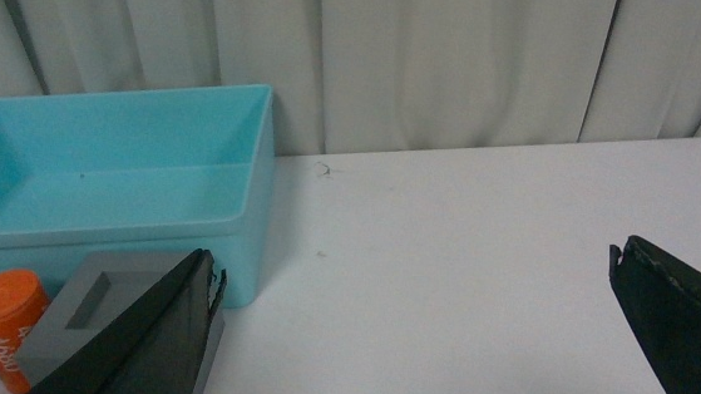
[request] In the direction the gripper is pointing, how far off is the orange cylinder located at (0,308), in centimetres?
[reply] Roughly 14.8cm.
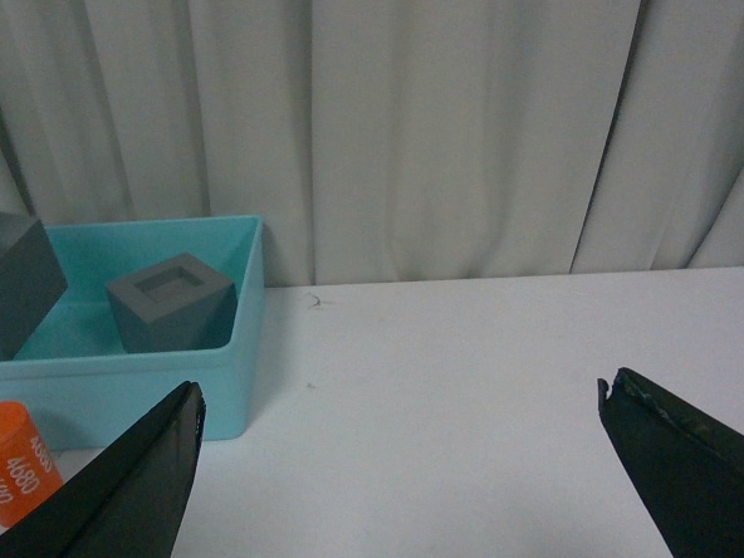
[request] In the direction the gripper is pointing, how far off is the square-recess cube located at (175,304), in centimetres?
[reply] Roughly 29.4cm.
